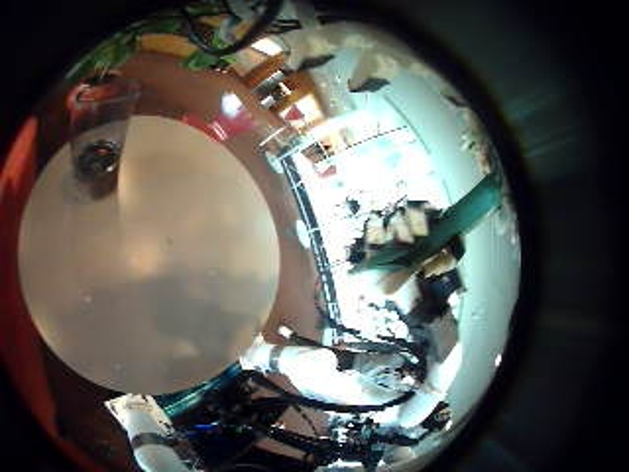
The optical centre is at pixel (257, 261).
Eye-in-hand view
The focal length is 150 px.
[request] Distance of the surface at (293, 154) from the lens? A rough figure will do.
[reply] 10 ft
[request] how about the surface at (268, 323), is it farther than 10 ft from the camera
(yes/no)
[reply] no
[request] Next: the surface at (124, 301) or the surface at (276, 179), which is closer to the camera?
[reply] the surface at (124, 301)
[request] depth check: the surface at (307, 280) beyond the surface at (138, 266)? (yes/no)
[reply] yes
